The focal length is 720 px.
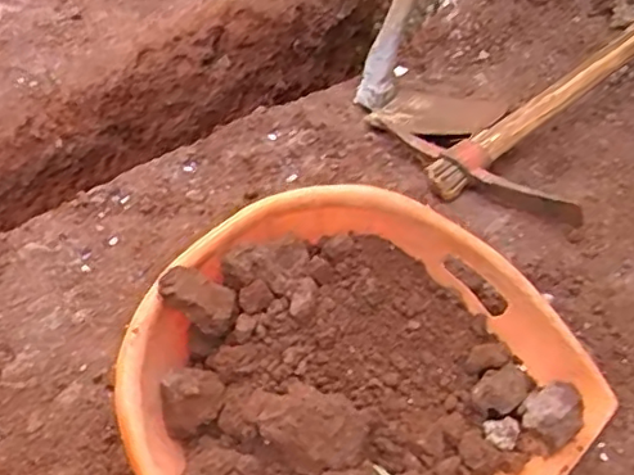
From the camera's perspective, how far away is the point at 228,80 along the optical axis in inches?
63.51

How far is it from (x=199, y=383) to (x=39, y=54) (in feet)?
3.38

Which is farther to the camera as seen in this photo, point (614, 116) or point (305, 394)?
point (614, 116)

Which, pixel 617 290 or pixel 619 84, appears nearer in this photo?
pixel 617 290

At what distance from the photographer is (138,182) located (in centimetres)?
120.7

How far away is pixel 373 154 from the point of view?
122.3cm

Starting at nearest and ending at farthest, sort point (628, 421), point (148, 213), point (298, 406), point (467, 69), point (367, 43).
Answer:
point (298, 406) → point (628, 421) → point (148, 213) → point (467, 69) → point (367, 43)

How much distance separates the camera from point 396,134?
1.24 meters

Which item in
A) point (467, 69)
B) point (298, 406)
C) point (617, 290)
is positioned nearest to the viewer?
point (298, 406)

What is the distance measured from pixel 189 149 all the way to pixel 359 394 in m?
0.70

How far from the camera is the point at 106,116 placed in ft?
4.60

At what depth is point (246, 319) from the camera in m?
0.71

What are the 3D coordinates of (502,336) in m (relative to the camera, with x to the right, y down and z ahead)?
(0.208, 0.112, 0.799)

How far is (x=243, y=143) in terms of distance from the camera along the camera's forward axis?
1.27m

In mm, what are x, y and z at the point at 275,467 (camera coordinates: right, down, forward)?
(-38, 211, 656)

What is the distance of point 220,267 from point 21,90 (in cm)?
84.3

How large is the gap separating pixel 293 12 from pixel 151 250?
843 mm

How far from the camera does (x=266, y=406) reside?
2.100 ft

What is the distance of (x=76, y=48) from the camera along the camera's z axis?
146.6 centimetres

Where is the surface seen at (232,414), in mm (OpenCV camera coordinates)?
(-79, 165, 670)

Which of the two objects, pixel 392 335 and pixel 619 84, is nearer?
pixel 392 335

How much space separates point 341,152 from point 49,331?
1.822 feet

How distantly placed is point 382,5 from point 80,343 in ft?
4.17
